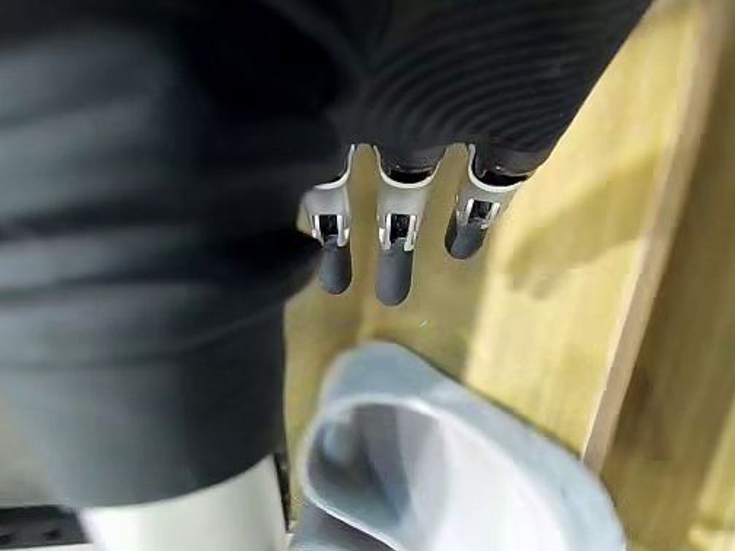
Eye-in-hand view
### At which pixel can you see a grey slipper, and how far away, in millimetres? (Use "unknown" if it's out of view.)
[470, 518], 198 millimetres

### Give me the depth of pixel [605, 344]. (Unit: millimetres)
168

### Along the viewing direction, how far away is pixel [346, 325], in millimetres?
336

